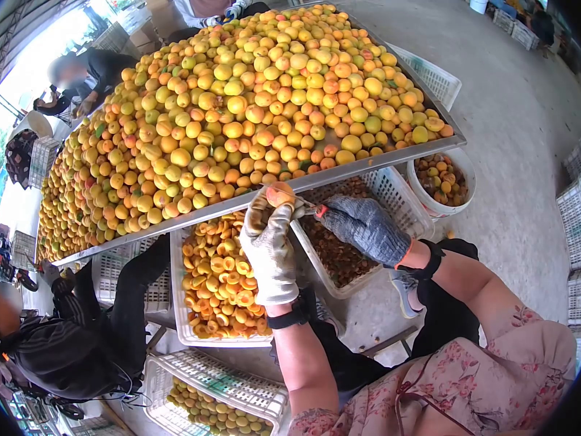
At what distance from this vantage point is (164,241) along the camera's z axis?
819mm

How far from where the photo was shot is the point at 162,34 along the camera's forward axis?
4.831 ft

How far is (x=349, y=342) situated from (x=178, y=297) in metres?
0.630

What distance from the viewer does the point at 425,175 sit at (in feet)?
2.130

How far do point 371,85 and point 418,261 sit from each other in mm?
450

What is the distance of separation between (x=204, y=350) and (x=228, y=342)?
379 mm

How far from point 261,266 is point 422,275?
0.232 m

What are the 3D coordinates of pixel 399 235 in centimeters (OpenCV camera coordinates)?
(13.9, 2.3, 26.1)

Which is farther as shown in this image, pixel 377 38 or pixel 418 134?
pixel 377 38

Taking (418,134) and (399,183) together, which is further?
(399,183)

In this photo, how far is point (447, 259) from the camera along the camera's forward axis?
0.250 meters

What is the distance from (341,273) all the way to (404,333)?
1.156 ft

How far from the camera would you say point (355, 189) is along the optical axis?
859 mm

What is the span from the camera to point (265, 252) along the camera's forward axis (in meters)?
0.279

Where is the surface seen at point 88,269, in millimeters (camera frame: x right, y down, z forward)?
(-944, 264, 708)

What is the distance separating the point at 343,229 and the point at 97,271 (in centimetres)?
111.7

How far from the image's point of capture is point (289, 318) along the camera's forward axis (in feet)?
0.969

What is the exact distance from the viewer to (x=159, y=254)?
29.43 inches

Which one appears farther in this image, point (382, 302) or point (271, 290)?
point (382, 302)

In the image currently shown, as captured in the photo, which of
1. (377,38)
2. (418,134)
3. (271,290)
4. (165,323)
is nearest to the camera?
(271,290)

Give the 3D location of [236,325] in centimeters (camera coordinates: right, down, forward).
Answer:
(-16.1, 33.2, 61.3)

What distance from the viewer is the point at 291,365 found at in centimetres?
28.8

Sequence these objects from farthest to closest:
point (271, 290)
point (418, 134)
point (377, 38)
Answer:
point (377, 38), point (418, 134), point (271, 290)
